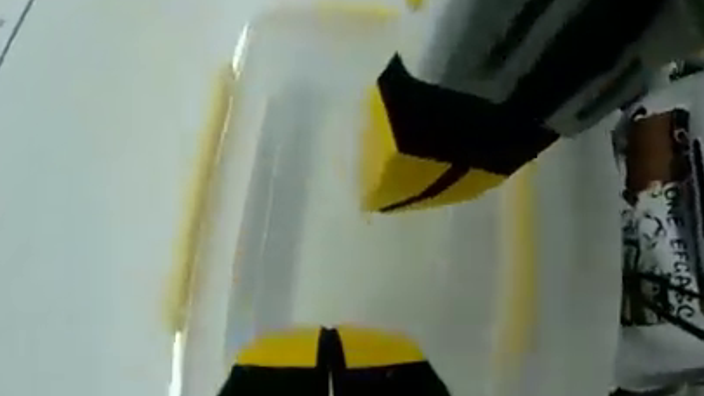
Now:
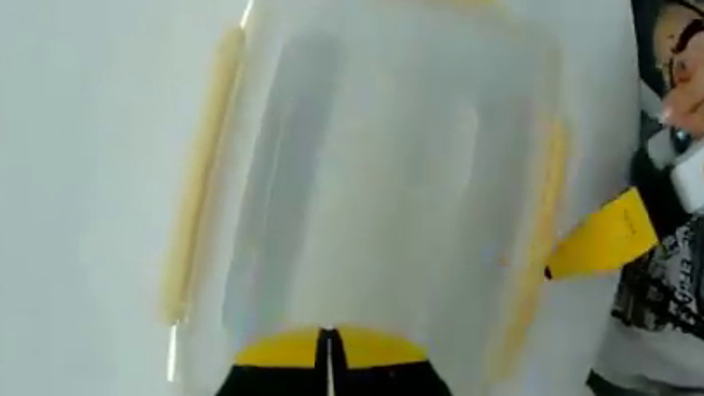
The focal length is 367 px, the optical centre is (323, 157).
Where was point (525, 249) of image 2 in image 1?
[516, 250]
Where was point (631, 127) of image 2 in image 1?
[606, 129]
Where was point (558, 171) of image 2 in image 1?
[538, 174]
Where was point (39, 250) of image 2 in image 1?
[41, 271]
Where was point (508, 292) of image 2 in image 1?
[504, 294]
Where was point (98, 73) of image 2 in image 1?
[106, 107]
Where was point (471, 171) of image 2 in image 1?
hidden
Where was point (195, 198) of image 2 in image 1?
[194, 216]
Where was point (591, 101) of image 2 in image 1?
hidden
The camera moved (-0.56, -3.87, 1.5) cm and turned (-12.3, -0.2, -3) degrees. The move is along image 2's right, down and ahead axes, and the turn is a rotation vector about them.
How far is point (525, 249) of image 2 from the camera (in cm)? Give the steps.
Same point in image 1: (516, 250)
Lens distortion: too large to triangulate
Estimated depth ≈ 21.1 cm
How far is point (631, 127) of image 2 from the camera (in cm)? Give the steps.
Same point in image 1: (606, 129)
Lens distortion: too large to triangulate
Estimated depth ≈ 22.1 cm
